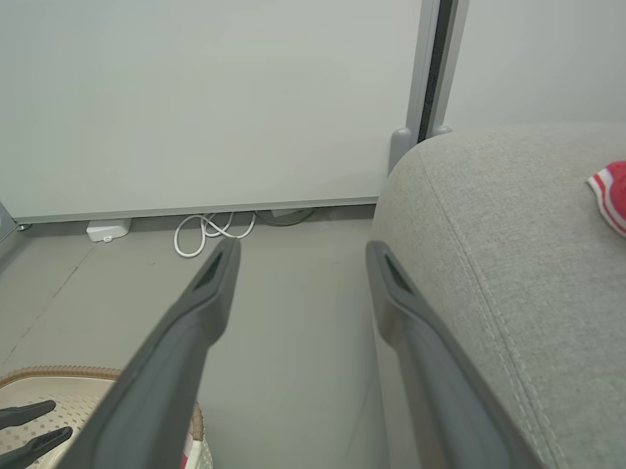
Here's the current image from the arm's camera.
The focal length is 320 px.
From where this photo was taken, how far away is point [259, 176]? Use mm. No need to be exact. 687 mm
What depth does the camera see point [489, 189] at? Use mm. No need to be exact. 261 mm
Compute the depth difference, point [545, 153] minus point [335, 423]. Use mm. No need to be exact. -165 mm
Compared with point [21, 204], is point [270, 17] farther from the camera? no
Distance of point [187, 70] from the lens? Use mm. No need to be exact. 544 mm
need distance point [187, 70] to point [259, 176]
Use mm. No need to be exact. 239 mm
